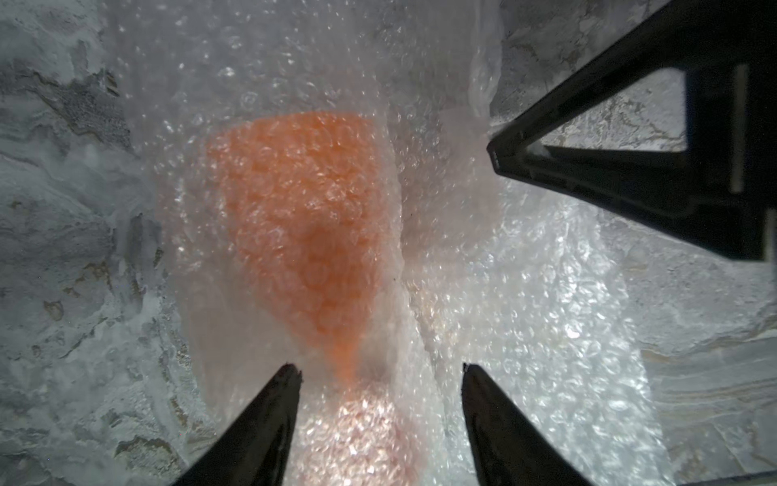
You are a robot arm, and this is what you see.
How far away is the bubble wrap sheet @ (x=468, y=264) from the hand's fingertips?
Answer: ~11.5 centimetres.
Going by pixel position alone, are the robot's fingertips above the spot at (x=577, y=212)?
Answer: No.
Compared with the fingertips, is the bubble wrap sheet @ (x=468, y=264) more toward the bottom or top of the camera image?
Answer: Top.
